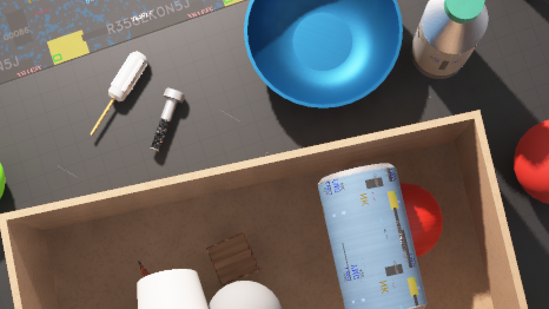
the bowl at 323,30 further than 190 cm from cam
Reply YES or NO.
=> NO
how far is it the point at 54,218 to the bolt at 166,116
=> 14.2 cm
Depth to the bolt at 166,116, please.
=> 92.9 cm
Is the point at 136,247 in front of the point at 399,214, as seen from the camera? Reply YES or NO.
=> NO
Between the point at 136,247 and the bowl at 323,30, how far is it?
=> 26.7 cm
